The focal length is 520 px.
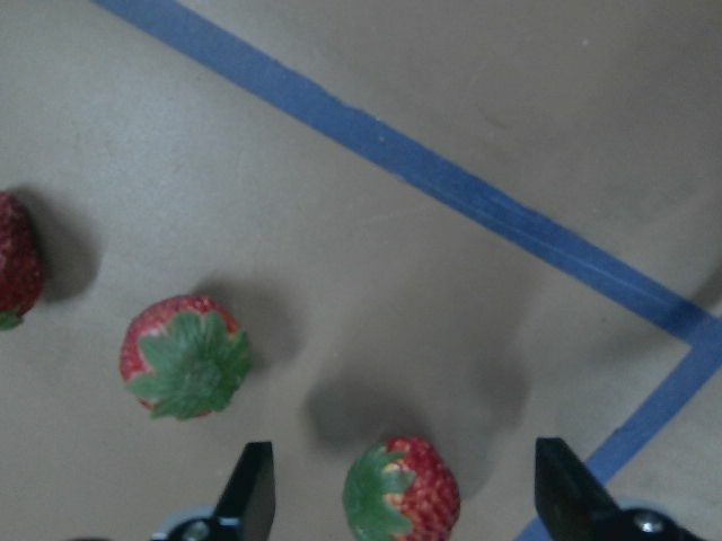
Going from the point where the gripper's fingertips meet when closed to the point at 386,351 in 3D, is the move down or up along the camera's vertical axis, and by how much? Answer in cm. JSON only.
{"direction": "up", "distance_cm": 3.5}

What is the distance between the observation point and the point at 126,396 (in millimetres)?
162

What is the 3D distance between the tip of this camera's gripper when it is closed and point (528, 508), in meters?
0.043

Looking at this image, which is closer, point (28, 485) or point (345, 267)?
point (345, 267)

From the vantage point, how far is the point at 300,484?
0.168 meters

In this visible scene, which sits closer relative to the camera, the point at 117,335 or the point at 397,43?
the point at 397,43

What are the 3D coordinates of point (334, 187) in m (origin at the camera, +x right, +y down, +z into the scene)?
(-0.007, -0.022, 0.134)

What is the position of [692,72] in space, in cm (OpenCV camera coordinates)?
(7.5, -4.6, 11.9)

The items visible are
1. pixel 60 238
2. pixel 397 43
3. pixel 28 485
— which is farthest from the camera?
pixel 28 485

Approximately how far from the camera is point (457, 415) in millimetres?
154

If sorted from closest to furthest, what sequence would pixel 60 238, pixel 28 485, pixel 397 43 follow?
pixel 397 43 < pixel 60 238 < pixel 28 485

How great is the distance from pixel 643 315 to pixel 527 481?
0.203 ft

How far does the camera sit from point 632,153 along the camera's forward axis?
12.6 cm

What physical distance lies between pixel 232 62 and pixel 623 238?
0.106 m

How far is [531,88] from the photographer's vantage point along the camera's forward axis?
123 mm

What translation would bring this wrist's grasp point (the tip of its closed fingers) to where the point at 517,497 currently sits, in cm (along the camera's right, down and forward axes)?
(3.6, 1.2, 0.2)

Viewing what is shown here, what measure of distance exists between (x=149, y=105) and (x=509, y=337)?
0.112 meters

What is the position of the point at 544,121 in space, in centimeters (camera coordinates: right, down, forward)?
(4.3, -3.6, 12.5)

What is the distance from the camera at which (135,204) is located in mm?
140

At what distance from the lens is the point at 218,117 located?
131mm

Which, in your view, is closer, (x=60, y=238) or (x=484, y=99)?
(x=484, y=99)

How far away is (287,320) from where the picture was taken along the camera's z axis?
148mm

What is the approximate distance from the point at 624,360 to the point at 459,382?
0.148 ft

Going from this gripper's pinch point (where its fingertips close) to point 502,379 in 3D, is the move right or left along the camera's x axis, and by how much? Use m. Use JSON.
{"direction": "right", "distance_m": 0.028}

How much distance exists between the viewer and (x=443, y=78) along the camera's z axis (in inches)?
4.86

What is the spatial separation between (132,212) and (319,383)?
0.071 m

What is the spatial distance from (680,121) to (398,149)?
0.217 ft
